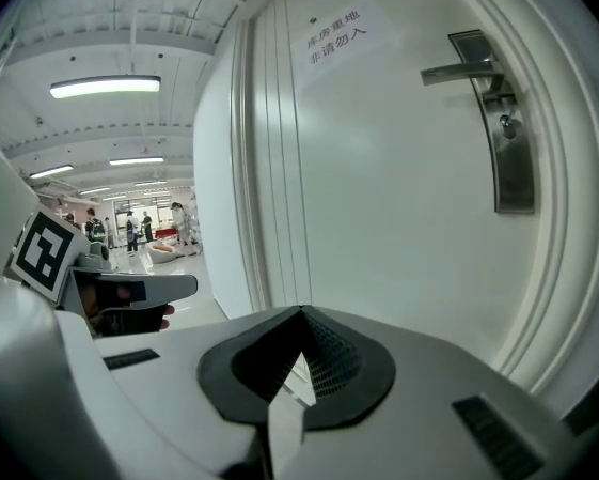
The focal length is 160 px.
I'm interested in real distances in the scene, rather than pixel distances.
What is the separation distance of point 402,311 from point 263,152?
2.147ft

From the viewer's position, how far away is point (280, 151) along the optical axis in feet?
1.58

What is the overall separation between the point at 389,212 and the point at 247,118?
0.68 meters

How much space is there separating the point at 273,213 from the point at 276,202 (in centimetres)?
4.2

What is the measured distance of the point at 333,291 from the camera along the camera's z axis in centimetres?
43.3

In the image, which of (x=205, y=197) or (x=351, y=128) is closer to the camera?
(x=351, y=128)

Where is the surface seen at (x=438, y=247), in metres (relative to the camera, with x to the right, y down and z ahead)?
(0.238, 0.017, 0.227)

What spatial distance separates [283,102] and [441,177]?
1.655 ft

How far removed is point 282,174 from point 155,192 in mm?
5501

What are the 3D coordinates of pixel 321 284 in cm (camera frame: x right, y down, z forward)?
(6.5, 13.2, 46.4)

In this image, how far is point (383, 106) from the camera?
23.1 centimetres

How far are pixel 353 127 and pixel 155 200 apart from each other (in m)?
5.89

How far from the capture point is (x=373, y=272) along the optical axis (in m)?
0.34

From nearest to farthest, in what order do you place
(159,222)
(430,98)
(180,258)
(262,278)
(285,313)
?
(285,313) < (430,98) < (262,278) < (180,258) < (159,222)

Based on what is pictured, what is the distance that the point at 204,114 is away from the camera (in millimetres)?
1053

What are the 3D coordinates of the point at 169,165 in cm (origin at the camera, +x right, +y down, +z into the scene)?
(-315.4, -174.6, 302.9)

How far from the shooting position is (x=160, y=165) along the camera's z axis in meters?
2.92

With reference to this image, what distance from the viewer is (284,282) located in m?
0.62

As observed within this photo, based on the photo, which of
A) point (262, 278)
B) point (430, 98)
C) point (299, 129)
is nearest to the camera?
point (430, 98)

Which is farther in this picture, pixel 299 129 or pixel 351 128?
pixel 299 129

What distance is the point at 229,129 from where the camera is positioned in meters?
0.68

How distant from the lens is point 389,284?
31.0 centimetres

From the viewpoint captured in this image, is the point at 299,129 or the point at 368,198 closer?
the point at 368,198
